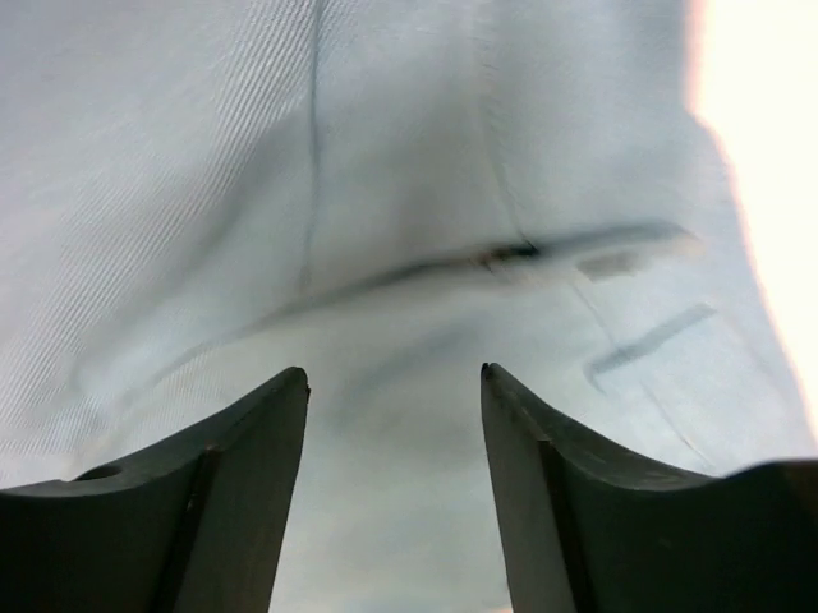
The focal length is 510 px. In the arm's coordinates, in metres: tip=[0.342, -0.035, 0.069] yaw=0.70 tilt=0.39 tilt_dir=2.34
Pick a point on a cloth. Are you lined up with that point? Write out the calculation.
Cloth: pixel (385, 230)
Spot straight below the gripper: (400, 305)
Gap right in the image ≈ -0.005 m
Gap up in the image ≈ 0.030 m
Image right, in the arm's axes = (cos(yaw), sin(yaw)) = (cos(0.70), sin(0.70)) = (0.765, 0.644)
Image up, in the arm's axes = (-sin(yaw), cos(yaw)) = (-0.644, 0.765)
Move = gap right × image right + gap up × image up = -0.005 × (0.765, 0.644) + 0.030 × (-0.644, 0.765) = (-0.023, 0.020) m
Target = tip + move = (0.342, -0.035) + (-0.023, 0.020) = (0.319, -0.015) m
Length of the move = √((-0.023)² + 0.020²) = 0.030 m
Lined up (within 0.02 m)? 0.030 ≥ 0.02, so no
